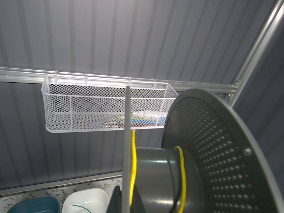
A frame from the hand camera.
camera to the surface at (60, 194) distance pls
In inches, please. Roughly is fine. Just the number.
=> 21
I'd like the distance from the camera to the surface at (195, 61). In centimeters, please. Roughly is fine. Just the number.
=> 58
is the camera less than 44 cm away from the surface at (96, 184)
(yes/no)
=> no
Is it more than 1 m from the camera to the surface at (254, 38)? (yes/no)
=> no
